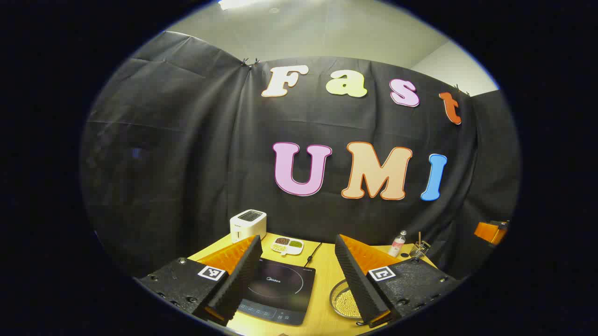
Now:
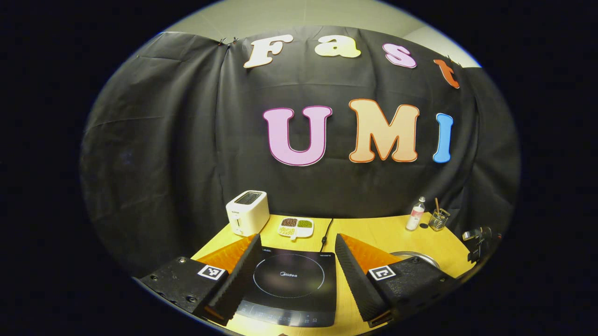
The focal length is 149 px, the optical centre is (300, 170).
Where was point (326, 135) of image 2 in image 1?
[324, 171]
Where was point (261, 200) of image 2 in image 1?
[261, 219]
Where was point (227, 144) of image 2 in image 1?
[238, 167]
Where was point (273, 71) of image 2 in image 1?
[286, 104]
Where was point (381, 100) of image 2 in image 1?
[377, 142]
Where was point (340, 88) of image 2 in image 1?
[342, 129]
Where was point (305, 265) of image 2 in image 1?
[288, 277]
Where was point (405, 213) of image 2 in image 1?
[387, 243]
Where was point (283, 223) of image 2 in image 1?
[277, 241]
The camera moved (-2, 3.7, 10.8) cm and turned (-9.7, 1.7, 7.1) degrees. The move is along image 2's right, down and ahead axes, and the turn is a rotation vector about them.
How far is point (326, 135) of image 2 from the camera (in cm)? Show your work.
Same point in image 1: (324, 171)
Lens distortion: too large to triangulate
Depth by eye ≈ 60.6 cm
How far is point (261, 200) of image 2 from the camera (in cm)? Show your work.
Same point in image 1: (261, 219)
Lens distortion: too large to triangulate
Depth by eye ≈ 61.8 cm
